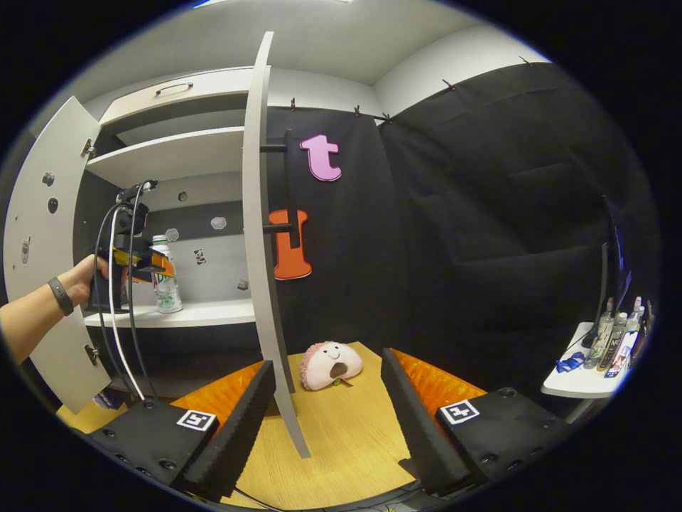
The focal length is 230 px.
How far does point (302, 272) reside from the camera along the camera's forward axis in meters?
0.904

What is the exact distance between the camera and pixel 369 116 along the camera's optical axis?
1.081 meters

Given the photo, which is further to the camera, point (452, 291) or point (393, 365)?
point (452, 291)

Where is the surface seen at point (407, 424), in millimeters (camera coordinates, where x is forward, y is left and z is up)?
(75, -34, -88)

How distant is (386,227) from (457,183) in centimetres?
41.1

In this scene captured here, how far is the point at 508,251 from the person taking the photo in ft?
2.275

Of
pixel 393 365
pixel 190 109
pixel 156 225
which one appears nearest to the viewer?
pixel 393 365

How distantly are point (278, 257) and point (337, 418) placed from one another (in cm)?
70.5

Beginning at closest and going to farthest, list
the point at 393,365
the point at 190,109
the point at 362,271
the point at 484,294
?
the point at 393,365 < the point at 190,109 < the point at 484,294 < the point at 362,271

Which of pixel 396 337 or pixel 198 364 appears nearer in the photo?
pixel 198 364

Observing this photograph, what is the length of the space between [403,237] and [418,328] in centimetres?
50.8

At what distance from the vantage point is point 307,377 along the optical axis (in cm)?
76.6

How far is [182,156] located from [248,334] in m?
0.737

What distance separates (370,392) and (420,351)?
1.377ft

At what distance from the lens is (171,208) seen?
565 mm

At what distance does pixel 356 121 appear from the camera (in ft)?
3.436

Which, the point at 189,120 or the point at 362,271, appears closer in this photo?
the point at 189,120

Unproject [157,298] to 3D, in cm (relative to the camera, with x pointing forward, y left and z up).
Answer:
(43.6, 47.2, -12.3)

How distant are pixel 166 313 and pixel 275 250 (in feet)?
1.643

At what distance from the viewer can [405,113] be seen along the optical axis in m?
0.976

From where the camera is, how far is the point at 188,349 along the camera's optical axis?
68.0 cm

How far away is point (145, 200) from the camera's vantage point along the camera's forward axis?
522 mm

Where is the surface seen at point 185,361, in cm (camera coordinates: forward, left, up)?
(60.7, 56.8, -44.5)
